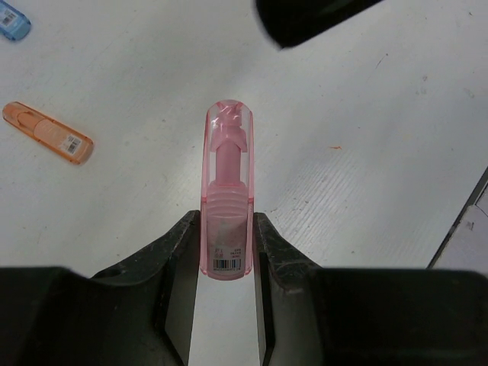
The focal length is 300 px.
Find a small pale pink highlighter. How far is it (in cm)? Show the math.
Position in the image: (227, 174)
Edges: (225, 280), (229, 100)
Size in pixels = √((229 − 225)² + (280 − 100)²) = 180 px
Real size ≈ 8.5 cm
Depth = focal length × real size / size in pixels = 300 × 8.5 / 180 = 14.2 cm
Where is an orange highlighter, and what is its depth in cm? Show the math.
Position in the image: (48, 131)
Edges: (40, 142), (54, 119)
Size in pixels = √((54 − 40)² + (142 − 119)²) = 27 px
Real size ≈ 2.3 cm
Depth = focal length × real size / size in pixels = 300 × 2.3 / 27 = 25.6 cm
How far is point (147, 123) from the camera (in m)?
0.287
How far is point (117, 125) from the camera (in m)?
0.284
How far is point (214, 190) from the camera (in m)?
0.137
